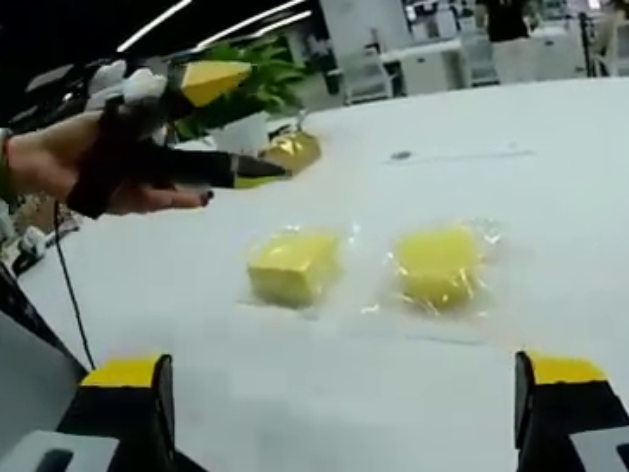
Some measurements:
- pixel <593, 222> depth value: 32 cm
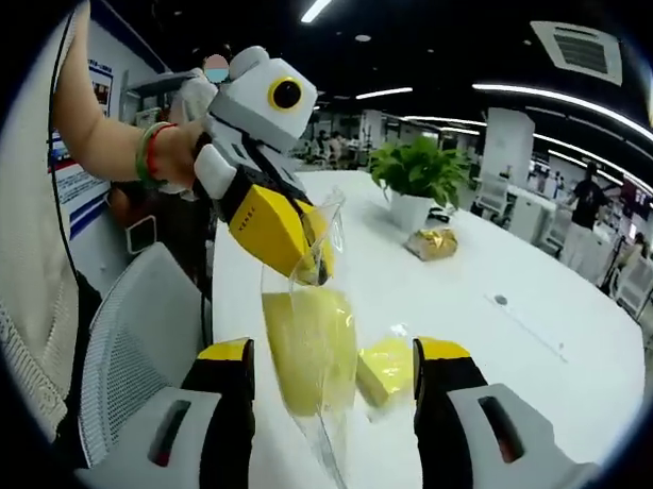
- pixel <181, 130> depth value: 15 cm
